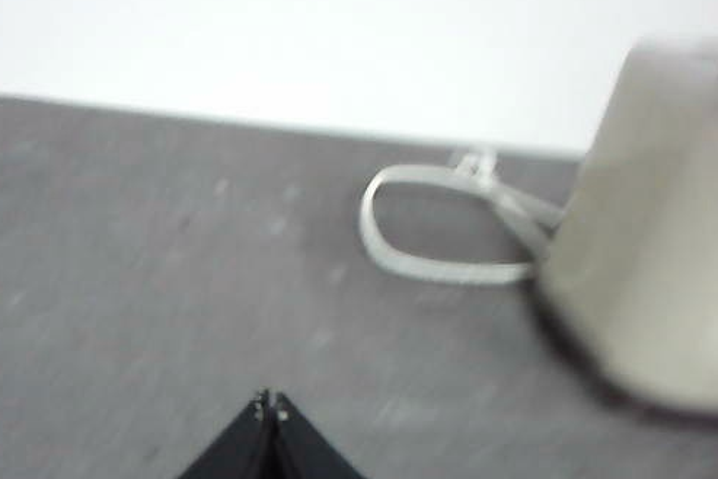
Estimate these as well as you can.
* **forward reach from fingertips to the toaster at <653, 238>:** 22.8 centimetres.
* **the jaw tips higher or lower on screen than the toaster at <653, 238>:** Lower.
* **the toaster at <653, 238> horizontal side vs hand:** Right.
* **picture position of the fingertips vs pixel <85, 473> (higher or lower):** Higher.
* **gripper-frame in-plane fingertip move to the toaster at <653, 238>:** Right 20.6 centimetres, down 3.1 centimetres.
